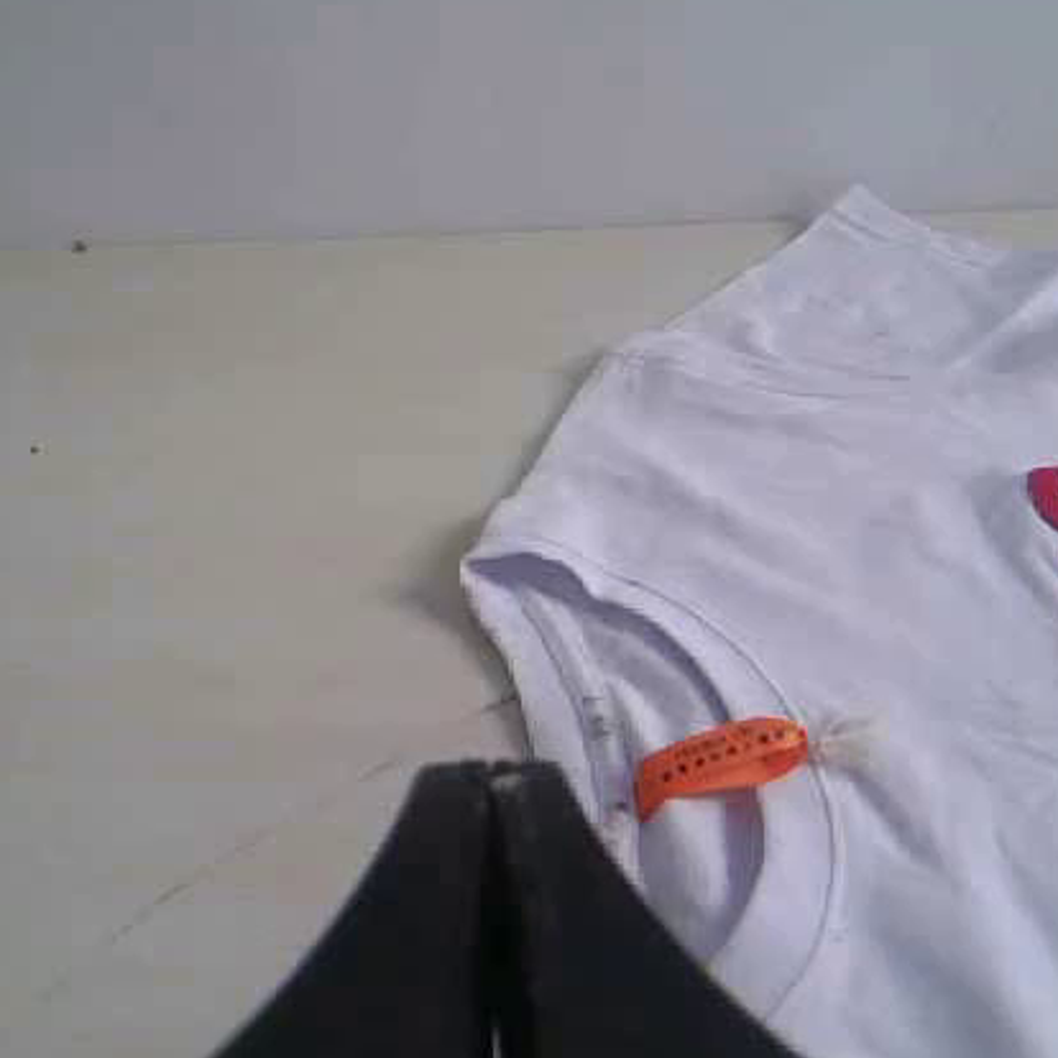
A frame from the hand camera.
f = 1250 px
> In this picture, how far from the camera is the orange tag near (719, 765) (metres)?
0.348 m
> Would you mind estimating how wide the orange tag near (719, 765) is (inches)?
0.7 in
